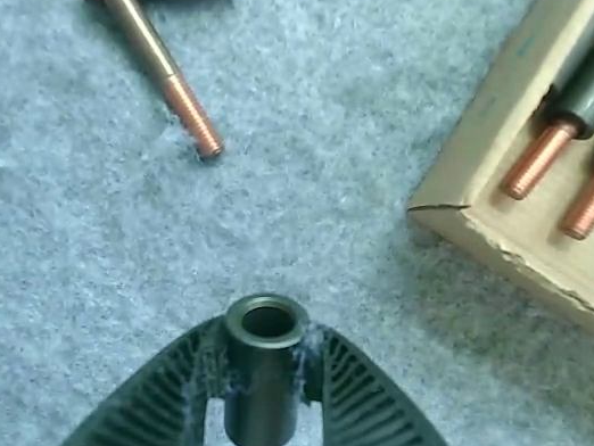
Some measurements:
quick q: the point at (451, 58) under 0.38 meters from the cam?
Answer: yes
What distance separates the point at (26, 411) from the camera (m)? Just the number.
Answer: 0.178
If you measured straight from the point at (413, 300) to the point at (420, 380) with a ruler, what would you get (m)? Just the number.
Answer: 0.030
Does the gap between the lens and the point at (206, 106) exceed 0.3 meters?
Answer: no
Report the depth value at the point at (420, 380). Measure in m. Just the number.
Answer: 0.190
Can you tell how far the point at (413, 300) is from the camera (m)? Just the number.
Answer: 0.190
How far away from the viewer does the point at (48, 13) sit (m)? Just the number.
Answer: 0.180
Report the depth value at the point at (100, 7). Measure in m. Just the number.
Answer: 0.181
